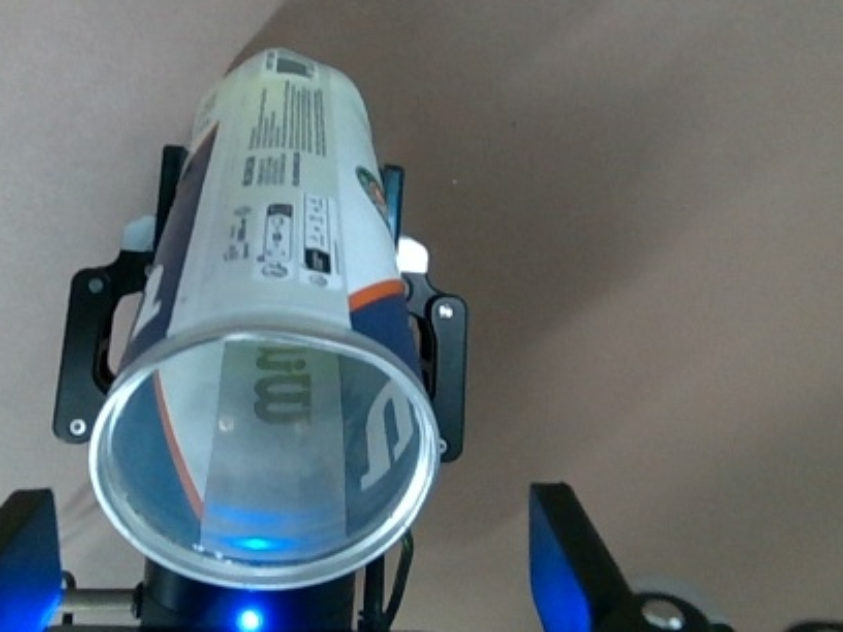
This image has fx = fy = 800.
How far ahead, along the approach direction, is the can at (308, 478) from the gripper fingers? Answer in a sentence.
Along the gripper's pointing direction, the can at (308, 478) lies ahead of the fingertips by 1.3 in.
